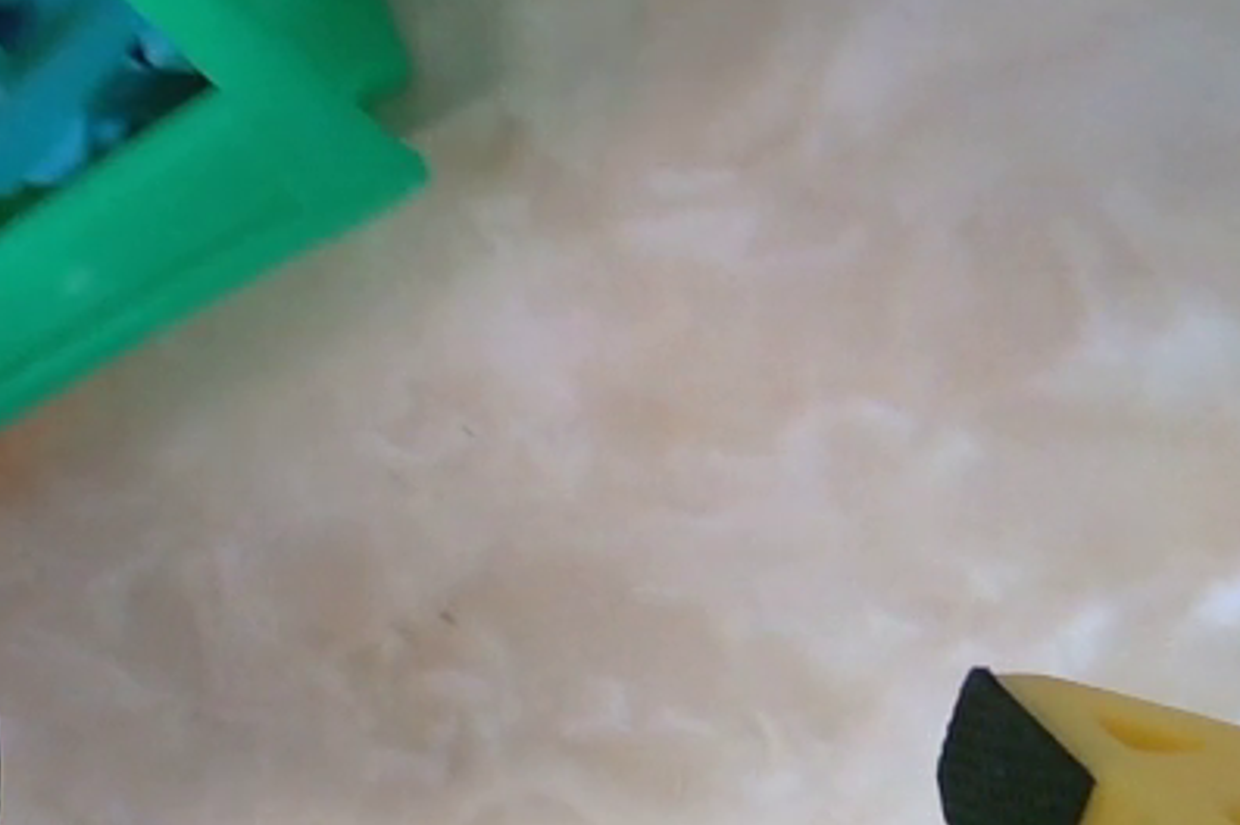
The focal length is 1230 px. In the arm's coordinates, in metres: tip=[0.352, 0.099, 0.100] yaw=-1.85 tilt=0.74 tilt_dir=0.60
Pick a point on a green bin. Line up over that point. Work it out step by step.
Green bin: at (132, 248)
Where the gripper would land: (837, 529)
Error right in the picture ≈ -0.093 m
Error up in the picture ≈ 0.039 m
Picture right, in the arm's axes = (cos(yaw), sin(yaw)) = (cos(-1.85), sin(-1.85)) = (-0.276, -0.961)
Picture up, in the arm's axes = (-sin(yaw), cos(yaw)) = (0.961, -0.276)
Move = error right * picture right + error up * picture up = -0.093 * (-0.276, -0.961) + 0.039 * (0.961, -0.276) = (0.063, 0.079) m
Target = tip + move = (0.352, 0.099) + (0.063, 0.079) = (0.415, 0.178) m
Length of the move = sqrt(0.063^2 + 0.079^2) = 0.101 m
Lined up already (within 0.02 m)? 0.101 >= 0.02, so no
